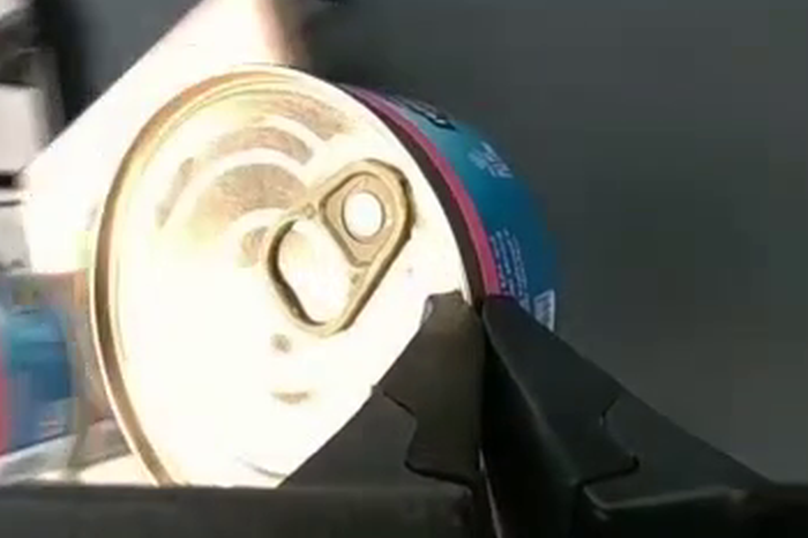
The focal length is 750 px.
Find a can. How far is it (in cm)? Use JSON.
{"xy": [315, 204], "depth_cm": 12.7}
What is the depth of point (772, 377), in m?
0.213
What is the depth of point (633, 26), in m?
0.236
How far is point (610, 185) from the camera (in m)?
0.242
